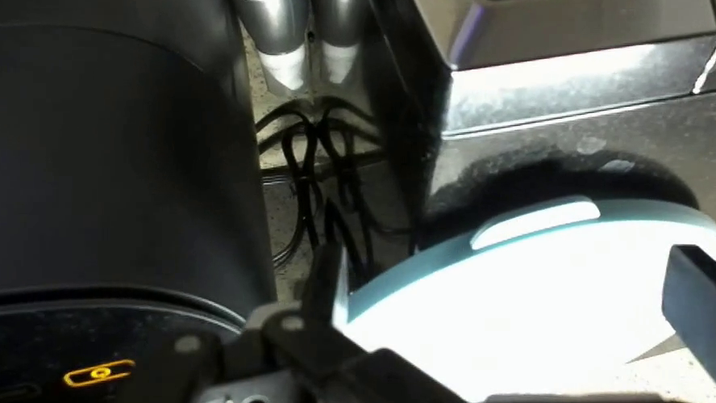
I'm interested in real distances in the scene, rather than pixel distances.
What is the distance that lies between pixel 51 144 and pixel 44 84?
3.1cm

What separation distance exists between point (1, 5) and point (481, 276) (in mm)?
227

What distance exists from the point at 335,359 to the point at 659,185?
18.4 centimetres

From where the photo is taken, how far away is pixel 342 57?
42.9cm

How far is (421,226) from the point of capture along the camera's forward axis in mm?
216

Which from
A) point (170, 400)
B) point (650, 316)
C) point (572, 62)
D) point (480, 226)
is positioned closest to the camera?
point (170, 400)

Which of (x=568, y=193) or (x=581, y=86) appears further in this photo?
(x=568, y=193)

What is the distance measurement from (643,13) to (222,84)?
0.684ft

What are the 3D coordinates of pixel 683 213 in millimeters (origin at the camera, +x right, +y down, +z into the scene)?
(129, 5, 227)

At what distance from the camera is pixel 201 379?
101 millimetres

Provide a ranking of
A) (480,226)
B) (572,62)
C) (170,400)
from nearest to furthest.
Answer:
(170,400)
(572,62)
(480,226)

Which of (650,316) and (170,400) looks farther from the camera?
(650,316)

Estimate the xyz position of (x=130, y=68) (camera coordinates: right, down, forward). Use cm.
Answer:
(-9.7, -5.7, 26.2)

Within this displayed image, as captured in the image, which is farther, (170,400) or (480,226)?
(480,226)

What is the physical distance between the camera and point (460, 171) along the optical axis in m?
0.192

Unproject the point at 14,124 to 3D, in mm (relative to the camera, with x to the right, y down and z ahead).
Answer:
(-124, -28, 224)

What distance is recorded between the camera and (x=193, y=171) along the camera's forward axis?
25.7 cm

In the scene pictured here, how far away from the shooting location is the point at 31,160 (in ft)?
0.711

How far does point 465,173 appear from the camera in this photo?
0.194 meters

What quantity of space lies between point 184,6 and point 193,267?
15.8cm

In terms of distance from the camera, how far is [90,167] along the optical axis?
0.223 meters

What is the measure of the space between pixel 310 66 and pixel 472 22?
294mm

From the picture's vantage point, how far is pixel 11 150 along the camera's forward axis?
217mm
